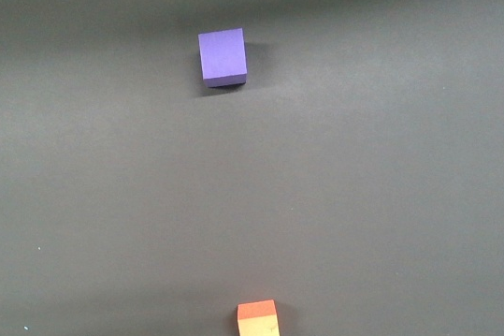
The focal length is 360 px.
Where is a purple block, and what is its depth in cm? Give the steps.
Location: (222, 48)
Edge pixels: (201, 60), (244, 55)
Size in the image = sqrt((244 - 201)^2 + (60 - 55)^2) = 43 px
True size: about 6.1 cm
Distance from the camera = focal length * true size / size in the image = 360 * 6.1 / 43 = 51.1 cm
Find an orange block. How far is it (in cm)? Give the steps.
Location: (257, 316)
Edge pixels: (240, 331), (278, 325)
Size in the image = sqrt((278 - 240)^2 + (331 - 325)^2) = 38 px
True size: about 6.1 cm
Distance from the camera = focal length * true size / size in the image = 360 * 6.1 / 38 = 57.8 cm
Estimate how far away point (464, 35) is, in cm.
52.8
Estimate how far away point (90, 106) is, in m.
0.575
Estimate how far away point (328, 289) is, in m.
0.608
